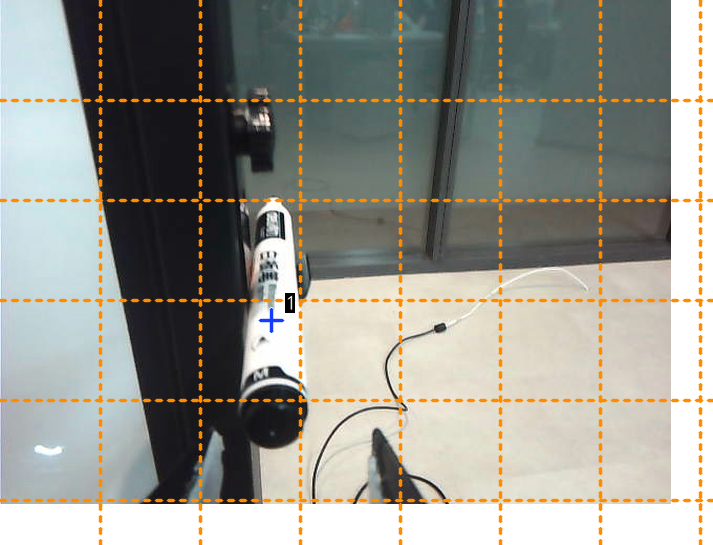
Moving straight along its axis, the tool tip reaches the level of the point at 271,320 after 4.0 cm.
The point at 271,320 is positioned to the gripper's left.
